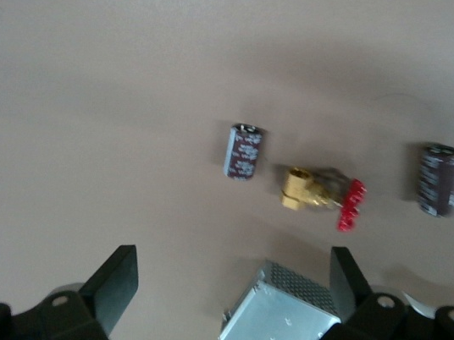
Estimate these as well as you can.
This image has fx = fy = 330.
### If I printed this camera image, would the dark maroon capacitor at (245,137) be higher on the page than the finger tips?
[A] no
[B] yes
B

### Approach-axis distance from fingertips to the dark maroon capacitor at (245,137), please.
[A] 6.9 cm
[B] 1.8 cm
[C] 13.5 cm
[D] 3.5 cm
C

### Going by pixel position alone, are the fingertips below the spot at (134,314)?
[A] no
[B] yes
A

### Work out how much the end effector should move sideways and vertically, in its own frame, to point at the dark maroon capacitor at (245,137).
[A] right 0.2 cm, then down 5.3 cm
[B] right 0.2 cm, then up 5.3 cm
B

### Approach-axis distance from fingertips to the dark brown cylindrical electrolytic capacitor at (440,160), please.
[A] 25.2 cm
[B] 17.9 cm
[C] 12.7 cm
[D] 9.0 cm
C

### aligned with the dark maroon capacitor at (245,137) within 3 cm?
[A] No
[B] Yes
A

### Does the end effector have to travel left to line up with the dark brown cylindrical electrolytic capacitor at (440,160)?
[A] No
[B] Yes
A

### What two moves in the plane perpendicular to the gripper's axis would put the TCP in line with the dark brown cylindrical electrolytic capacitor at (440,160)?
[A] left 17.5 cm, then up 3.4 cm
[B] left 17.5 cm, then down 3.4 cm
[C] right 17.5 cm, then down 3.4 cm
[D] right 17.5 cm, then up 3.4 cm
D

